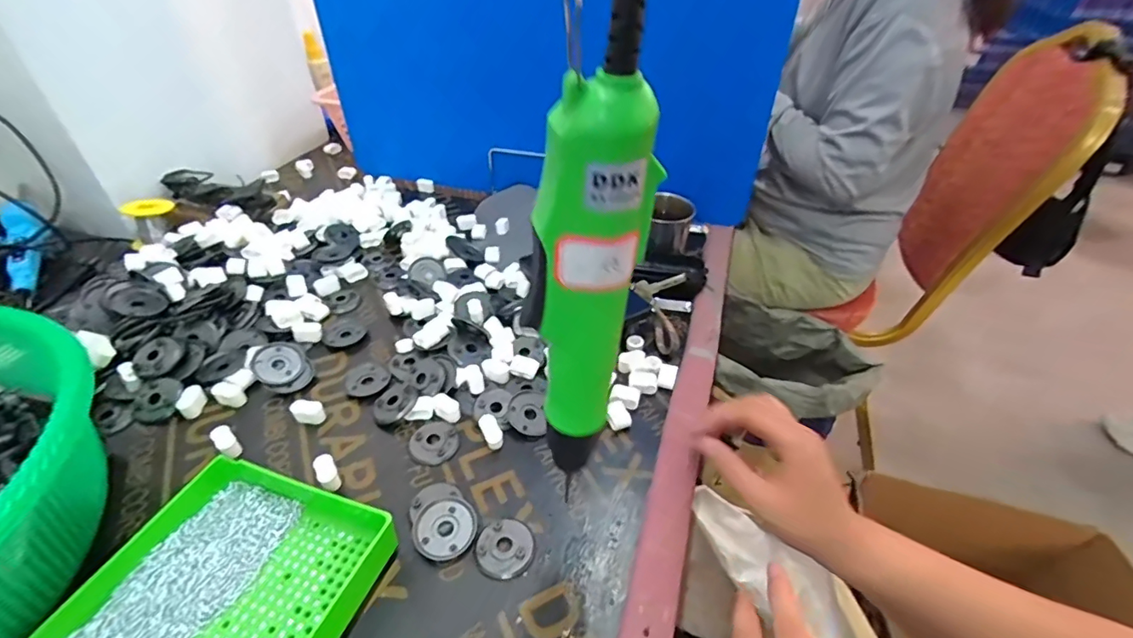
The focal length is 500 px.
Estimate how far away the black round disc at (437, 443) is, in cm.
41.6
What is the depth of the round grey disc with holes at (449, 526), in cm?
35.7
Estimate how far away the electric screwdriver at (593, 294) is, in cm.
20.8
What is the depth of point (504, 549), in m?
0.349
